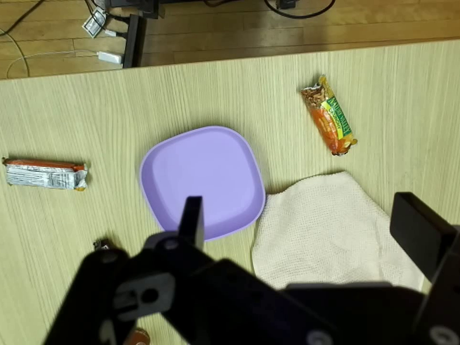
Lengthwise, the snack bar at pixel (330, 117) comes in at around 4.7 in.
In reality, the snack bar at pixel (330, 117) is 1.7 in wide.
